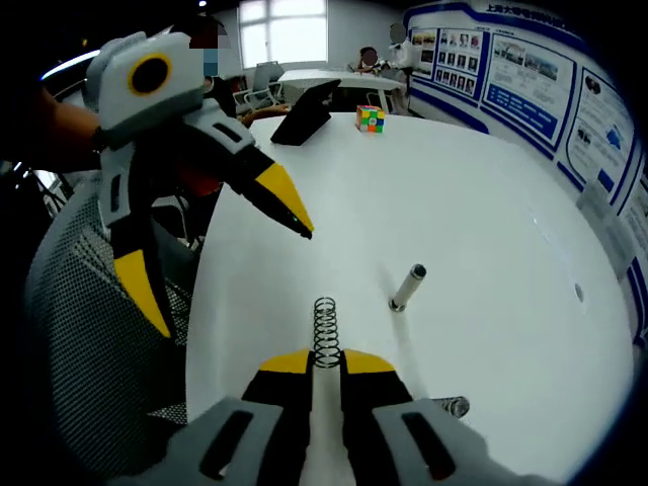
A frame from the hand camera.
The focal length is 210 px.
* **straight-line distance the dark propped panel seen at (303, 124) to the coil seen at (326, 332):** 0.418 m
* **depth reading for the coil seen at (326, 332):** 0.163 m
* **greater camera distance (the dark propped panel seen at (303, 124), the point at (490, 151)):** The point at (490, 151)
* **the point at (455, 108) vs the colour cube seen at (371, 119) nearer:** The colour cube seen at (371, 119)
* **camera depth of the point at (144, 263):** 0.077 m
